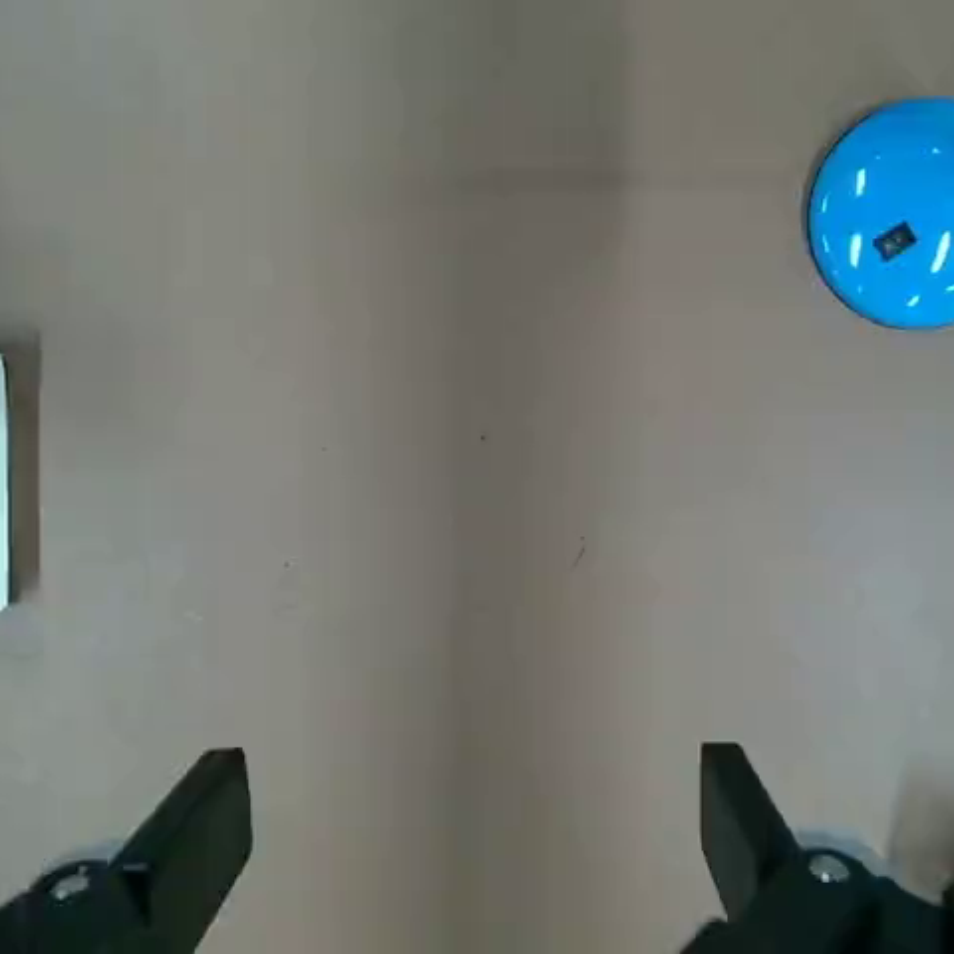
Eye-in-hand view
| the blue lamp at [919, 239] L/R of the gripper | right |
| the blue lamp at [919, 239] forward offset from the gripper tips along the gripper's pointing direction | 13.0 in |
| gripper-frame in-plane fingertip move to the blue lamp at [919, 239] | right: 9.7 in and up: 6.5 in |
